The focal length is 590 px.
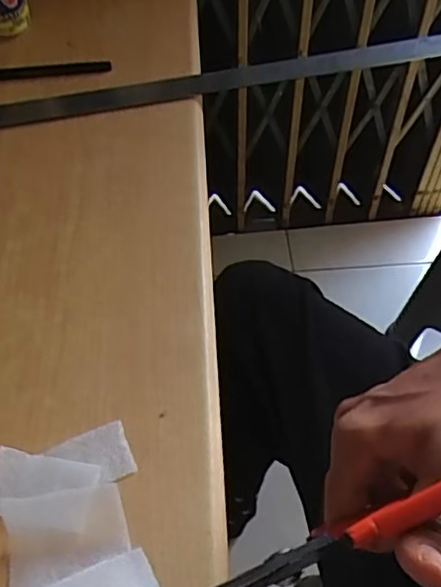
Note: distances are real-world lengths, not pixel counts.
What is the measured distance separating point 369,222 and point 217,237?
1.153 ft

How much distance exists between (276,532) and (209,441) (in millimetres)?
702

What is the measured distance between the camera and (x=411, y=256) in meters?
1.334

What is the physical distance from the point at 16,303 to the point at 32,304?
0.033 ft

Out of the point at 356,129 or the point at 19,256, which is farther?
the point at 356,129

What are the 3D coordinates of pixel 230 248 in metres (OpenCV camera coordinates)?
(0.021, -0.102, 1.340)

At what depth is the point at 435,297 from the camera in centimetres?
106.3

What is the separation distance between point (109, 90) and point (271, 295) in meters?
0.294

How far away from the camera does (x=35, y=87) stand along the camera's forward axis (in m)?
0.484

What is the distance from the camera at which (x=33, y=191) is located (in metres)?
0.425

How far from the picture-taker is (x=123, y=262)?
389 mm

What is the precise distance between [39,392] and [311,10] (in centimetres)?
87.4

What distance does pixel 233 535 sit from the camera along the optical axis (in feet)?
3.086

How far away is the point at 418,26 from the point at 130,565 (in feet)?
3.601

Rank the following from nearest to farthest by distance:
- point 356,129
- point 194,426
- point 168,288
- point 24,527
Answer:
point 24,527
point 194,426
point 168,288
point 356,129

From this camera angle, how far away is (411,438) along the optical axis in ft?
0.834

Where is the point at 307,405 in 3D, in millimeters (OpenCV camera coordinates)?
(91, 120, 634)

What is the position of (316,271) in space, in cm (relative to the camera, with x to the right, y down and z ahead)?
(21.1, -4.8, 132.3)

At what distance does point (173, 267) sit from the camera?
387 millimetres

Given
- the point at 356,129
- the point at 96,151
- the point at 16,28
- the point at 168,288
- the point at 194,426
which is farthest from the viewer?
the point at 356,129

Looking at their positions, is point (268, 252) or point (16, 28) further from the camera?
point (268, 252)

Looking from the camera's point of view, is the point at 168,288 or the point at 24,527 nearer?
the point at 24,527

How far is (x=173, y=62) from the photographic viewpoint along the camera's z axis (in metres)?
0.506
